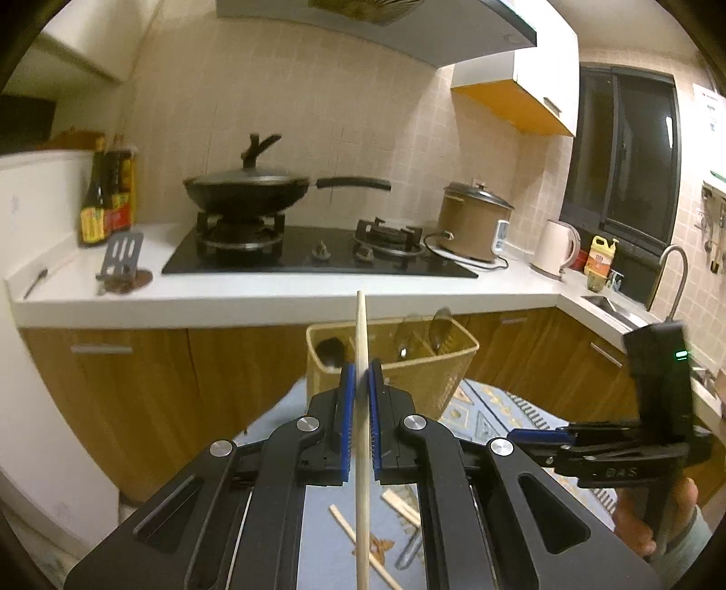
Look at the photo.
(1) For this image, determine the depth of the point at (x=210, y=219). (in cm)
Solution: 59.2 centimetres or so.
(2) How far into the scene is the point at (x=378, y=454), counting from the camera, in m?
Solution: Its depth is about 0.070 metres.
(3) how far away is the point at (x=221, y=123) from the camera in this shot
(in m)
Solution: It's about 0.671 metres away.
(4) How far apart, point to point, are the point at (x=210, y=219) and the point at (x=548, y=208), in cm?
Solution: About 149.3 centimetres, straight-line.
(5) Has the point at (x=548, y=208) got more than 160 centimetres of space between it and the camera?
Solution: no
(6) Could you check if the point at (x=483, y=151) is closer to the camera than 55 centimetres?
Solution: no
